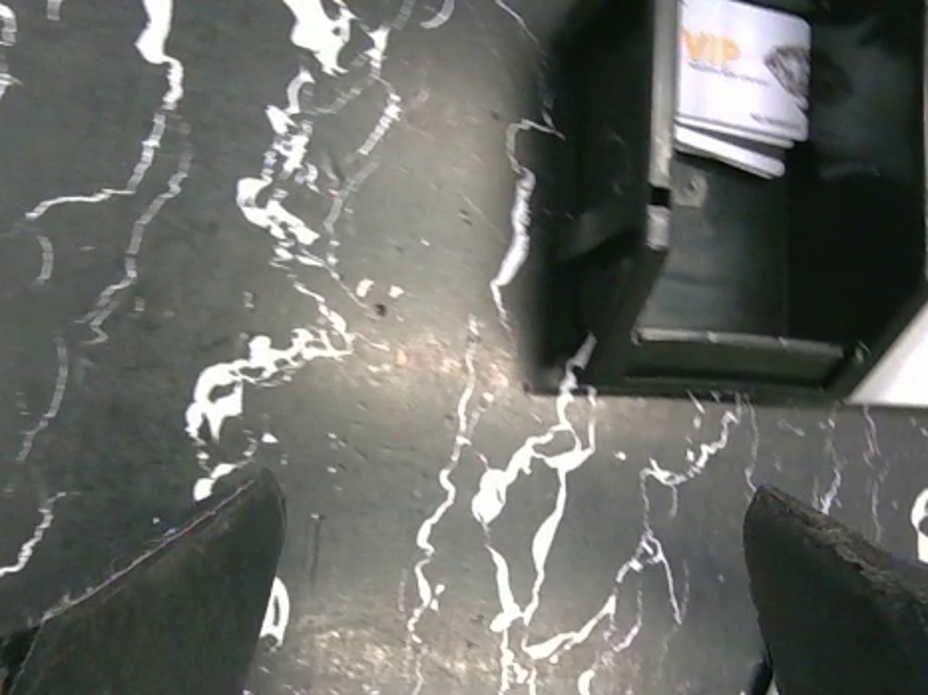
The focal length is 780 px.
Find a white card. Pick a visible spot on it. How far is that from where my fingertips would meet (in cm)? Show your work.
Where the fingertips would meet: at (509, 501), depth ≈ 14.9 cm
White card: at (743, 52), depth ≈ 32.8 cm
Forward = object depth − fingertip depth = 32.8 − 14.9 = 17.9 cm
Right of the fingertips ≈ 9.7 cm
Down from the fingertips ≈ -16.6 cm
Distance = √(forward² + right² + down²) = √(17.9² + 9.7² + (-16.6)²) = 26.3 cm
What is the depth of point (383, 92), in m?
0.295
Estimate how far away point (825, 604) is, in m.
0.108
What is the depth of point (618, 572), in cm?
31.8
